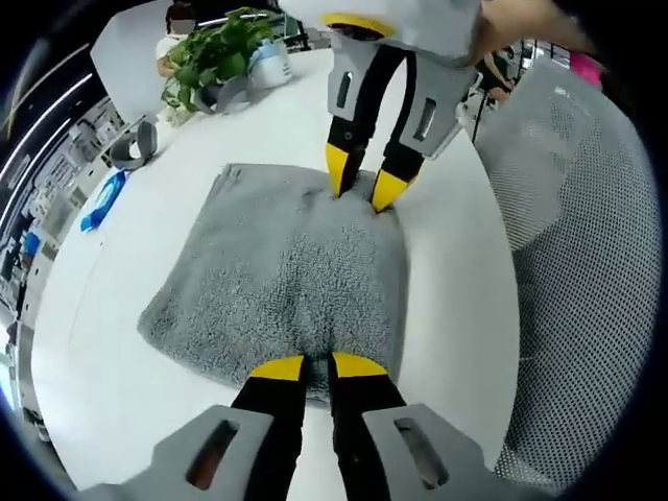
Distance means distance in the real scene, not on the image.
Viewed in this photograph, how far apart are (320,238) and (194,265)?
93 mm

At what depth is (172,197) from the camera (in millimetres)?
256

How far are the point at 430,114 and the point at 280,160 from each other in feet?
0.643

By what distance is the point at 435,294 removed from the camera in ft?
0.461

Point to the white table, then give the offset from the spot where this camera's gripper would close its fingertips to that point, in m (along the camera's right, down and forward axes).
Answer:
(459,271), offset (0.105, -0.036, 0.022)

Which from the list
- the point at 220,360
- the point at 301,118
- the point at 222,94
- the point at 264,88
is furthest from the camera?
the point at 264,88

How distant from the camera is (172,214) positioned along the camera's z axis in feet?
0.769

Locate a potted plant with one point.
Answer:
(214,47)

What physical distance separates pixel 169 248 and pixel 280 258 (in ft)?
0.528

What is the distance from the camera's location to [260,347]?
0.111m

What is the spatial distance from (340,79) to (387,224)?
10.9cm

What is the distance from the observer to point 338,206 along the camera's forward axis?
162 millimetres

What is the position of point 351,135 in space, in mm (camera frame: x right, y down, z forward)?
(17, -81, 135)

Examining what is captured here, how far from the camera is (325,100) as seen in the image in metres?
0.348

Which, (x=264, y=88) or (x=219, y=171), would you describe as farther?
(x=264, y=88)

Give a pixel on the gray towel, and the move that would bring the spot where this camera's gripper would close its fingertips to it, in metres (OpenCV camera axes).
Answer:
(282, 277), offset (-0.023, -0.037, 0.005)

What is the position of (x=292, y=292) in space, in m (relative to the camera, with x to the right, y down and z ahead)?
(-0.019, 0.022, 0.125)

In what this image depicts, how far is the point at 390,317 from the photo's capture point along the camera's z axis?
0.404ft

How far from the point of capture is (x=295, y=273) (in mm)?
130

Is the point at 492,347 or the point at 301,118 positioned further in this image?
the point at 301,118
